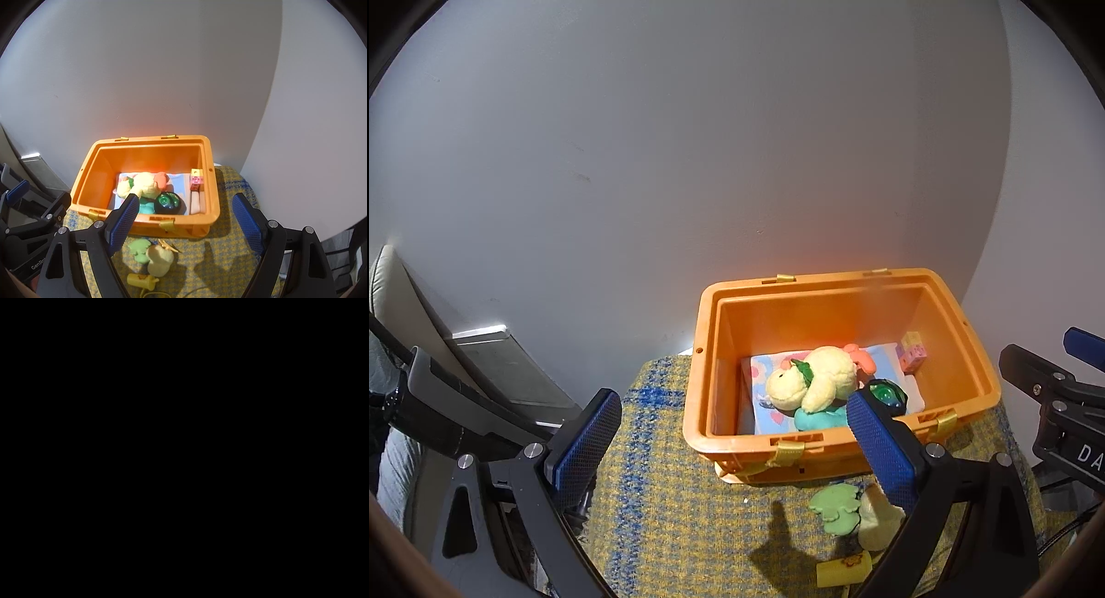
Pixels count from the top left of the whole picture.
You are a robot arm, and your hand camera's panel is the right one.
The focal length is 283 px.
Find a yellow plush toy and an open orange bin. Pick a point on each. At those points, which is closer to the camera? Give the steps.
Yellow plush toy: at (821, 382), depth ~ 29.2 cm
Open orange bin: at (967, 356), depth ~ 21.7 cm
Comparison: 21.7 < 29.2
Closer to the camera: open orange bin
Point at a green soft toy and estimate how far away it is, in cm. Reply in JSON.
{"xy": [832, 503], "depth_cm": 23.2}
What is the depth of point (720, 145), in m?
0.26
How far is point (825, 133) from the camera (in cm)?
24.5
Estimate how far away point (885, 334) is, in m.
0.37
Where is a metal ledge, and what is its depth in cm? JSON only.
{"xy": [498, 354], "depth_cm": 43.7}
